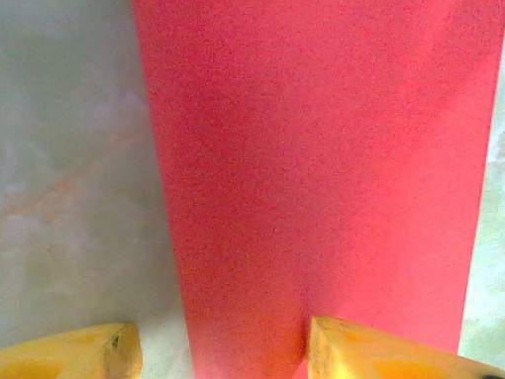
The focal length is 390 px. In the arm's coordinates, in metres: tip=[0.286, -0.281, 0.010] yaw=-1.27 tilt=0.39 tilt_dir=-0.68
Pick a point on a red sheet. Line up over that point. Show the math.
Red sheet: at (322, 82)
Spot straight below the gripper: (217, 310)
Gap right in the image ≈ 0.023 m
Gap up in the image ≈ 0.054 m
Image right, in the arm's axes = (cos(yaw), sin(yaw)) = (cos(-1.27), sin(-1.27)) = (0.296, -0.955)
Image up, in the arm's axes = (-sin(yaw), cos(yaw)) = (0.955, 0.296)
Move = gap right × image right + gap up × image up = 0.023 × (0.296, -0.955) + 0.054 × (0.955, 0.296) = (0.058, -0.006) m
New position = tip + move = (0.286, -0.281) + (0.058, -0.006) = (0.344, -0.287) m
Distance to move = √(0.058² + (-0.006)²) = 0.058 m
Lined up before moving (within 0.02 m)? 0.058 ≥ 0.02, so no
